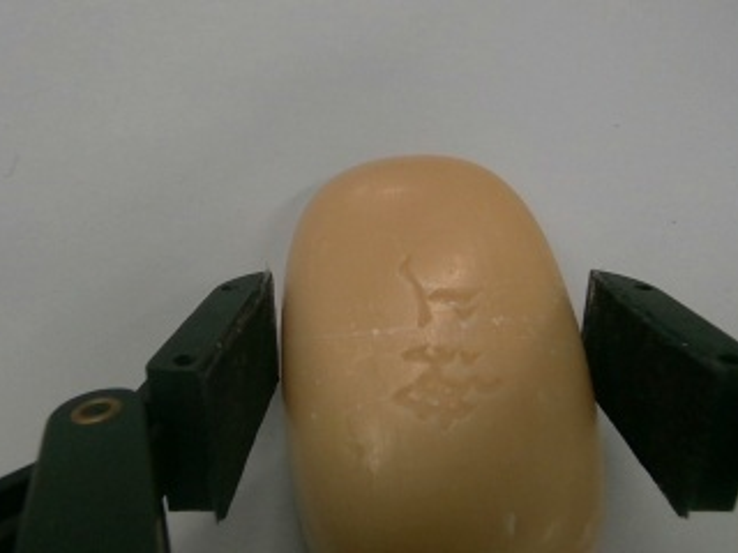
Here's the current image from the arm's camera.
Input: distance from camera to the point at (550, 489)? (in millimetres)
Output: Around 72 millimetres.
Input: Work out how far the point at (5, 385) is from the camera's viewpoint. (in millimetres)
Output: Approximately 110 millimetres.
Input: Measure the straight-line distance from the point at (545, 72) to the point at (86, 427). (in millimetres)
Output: It's about 143 millimetres.
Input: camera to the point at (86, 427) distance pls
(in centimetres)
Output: 6.2 centimetres or so.
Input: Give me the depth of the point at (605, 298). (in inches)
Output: I'd estimate 3.4 inches.
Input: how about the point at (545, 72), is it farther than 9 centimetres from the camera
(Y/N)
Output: Y
